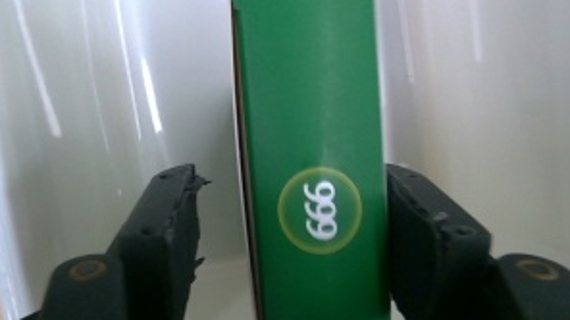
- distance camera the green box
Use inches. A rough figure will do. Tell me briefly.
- Approximately 3 inches.
